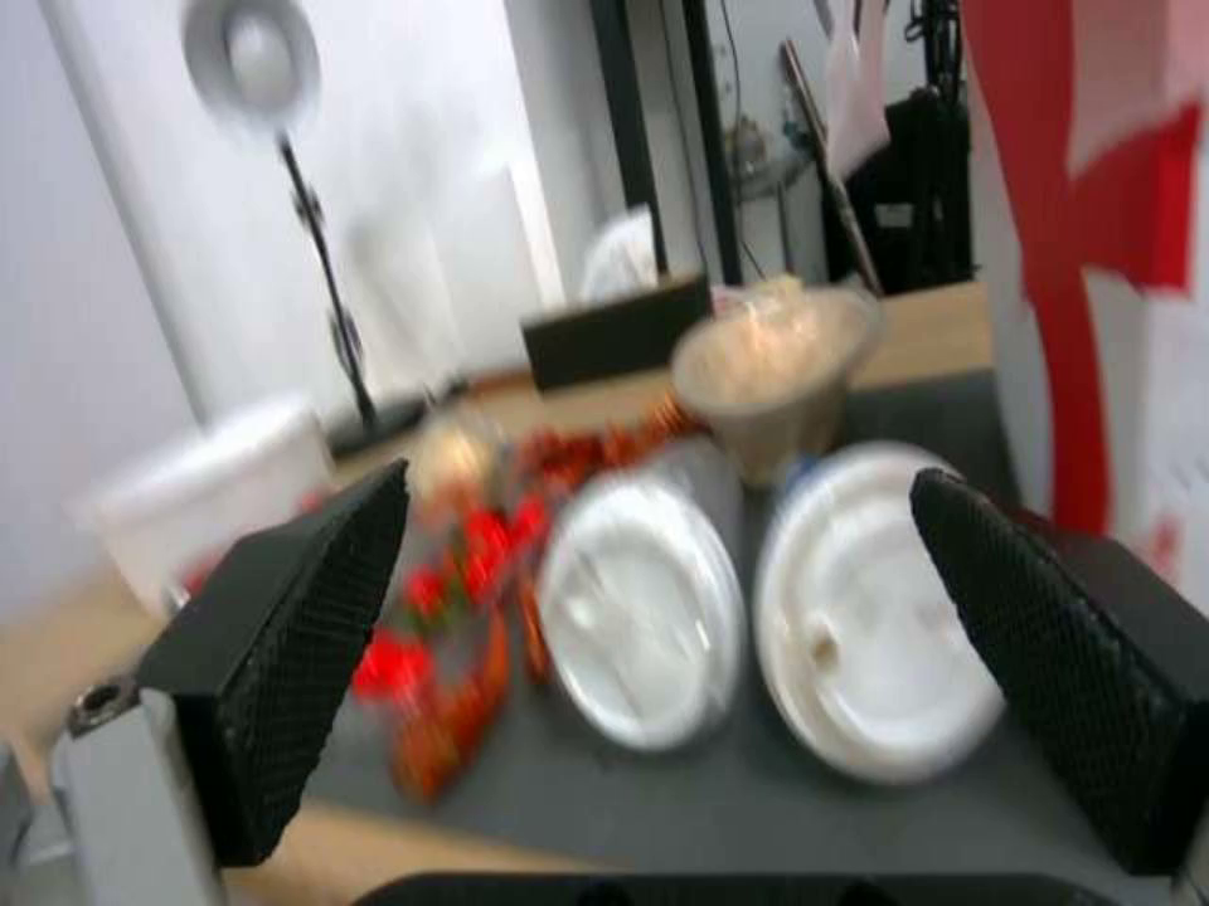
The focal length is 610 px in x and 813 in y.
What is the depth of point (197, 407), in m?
1.353
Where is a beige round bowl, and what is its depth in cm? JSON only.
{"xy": [762, 369], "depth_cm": 52.8}
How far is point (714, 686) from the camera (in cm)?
25.5
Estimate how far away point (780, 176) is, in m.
1.826
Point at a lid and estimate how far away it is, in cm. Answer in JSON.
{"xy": [640, 602], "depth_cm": 25.7}
